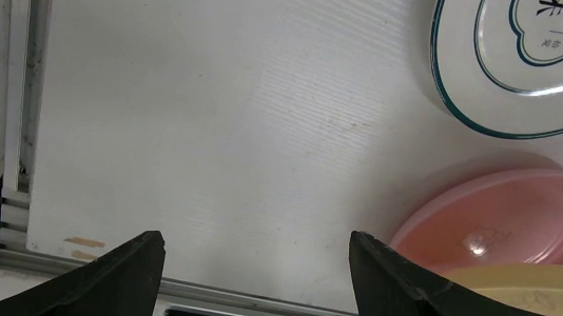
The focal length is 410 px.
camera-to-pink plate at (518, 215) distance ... 0.36 m
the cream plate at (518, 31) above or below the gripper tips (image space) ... Above
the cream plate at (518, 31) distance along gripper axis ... 0.15 m
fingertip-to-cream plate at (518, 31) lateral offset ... Right: 0.16 m
